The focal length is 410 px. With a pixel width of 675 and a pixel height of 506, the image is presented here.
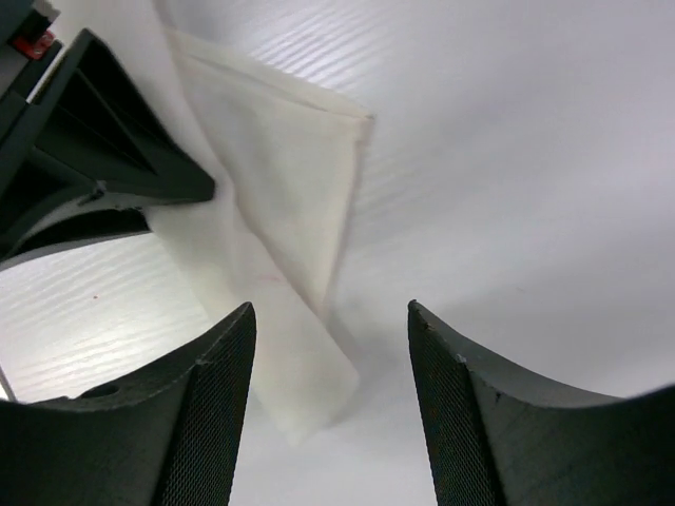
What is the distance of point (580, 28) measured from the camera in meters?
0.175

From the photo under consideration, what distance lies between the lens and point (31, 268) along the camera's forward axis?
0.249 metres

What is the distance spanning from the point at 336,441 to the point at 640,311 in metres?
0.171

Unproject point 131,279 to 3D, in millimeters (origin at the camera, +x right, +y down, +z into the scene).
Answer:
(-119, 15, 239)

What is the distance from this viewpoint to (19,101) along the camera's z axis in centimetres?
11.6

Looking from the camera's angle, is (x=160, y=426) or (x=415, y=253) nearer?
(x=160, y=426)

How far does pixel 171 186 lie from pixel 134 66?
0.085m

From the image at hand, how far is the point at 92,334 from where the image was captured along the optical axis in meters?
0.251

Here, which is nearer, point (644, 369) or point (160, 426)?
point (160, 426)

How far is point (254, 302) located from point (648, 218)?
19.6cm

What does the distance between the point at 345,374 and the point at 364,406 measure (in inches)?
0.84

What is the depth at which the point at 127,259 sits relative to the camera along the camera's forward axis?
23.7 centimetres

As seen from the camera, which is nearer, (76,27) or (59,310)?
(76,27)

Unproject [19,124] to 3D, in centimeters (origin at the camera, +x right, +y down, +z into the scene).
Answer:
(-8.8, -3.6, 11.4)

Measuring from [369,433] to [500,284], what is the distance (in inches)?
4.35

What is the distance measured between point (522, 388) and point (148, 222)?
192 mm

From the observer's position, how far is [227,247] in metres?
0.219

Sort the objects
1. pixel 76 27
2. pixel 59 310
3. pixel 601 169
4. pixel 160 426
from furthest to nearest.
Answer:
pixel 59 310, pixel 76 27, pixel 601 169, pixel 160 426

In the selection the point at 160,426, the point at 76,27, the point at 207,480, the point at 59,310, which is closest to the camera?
the point at 160,426

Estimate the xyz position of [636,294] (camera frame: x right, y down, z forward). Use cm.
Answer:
(14.2, 1.9, 19.3)

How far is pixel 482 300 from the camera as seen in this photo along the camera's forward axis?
0.676 feet

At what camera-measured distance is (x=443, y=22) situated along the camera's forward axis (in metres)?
0.184

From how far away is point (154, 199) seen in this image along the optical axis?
172mm
